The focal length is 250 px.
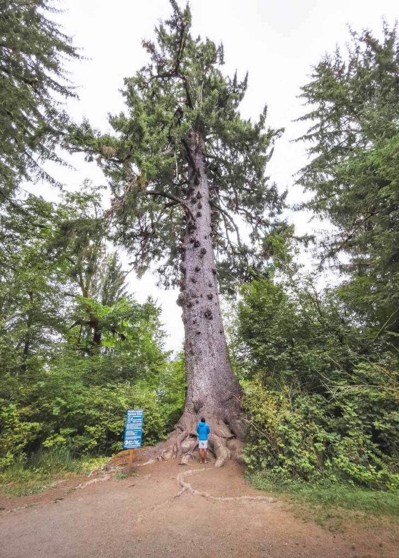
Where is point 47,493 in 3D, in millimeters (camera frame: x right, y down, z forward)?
(-2548, 3603, 4172)

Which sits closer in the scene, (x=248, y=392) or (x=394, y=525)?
(x=394, y=525)

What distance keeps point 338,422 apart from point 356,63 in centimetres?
1137

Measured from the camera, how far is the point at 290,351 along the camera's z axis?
6.10m

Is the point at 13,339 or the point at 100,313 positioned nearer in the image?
the point at 13,339

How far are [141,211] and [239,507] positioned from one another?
6314 millimetres

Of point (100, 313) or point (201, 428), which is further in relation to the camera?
point (100, 313)

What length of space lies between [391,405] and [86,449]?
6549 millimetres

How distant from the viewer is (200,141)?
9.75 meters

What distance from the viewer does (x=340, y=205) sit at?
766cm

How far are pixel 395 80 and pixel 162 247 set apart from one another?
9159mm

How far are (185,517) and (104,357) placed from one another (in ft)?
20.1

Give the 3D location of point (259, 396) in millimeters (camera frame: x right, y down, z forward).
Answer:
(1222, 2405, 5074)

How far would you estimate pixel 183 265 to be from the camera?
771cm

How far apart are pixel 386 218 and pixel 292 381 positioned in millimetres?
4017

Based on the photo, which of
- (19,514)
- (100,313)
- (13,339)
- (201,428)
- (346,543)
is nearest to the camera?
(346,543)

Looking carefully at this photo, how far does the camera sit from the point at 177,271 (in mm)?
10852

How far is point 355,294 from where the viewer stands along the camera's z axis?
669 centimetres

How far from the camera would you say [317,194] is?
865 centimetres

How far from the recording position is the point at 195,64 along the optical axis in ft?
30.2

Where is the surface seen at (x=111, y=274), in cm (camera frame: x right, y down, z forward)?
(-435, -20, 1227)

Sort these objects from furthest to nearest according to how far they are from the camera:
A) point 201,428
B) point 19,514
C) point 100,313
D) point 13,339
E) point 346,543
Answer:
point 100,313 → point 13,339 → point 201,428 → point 19,514 → point 346,543

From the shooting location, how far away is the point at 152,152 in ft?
21.3
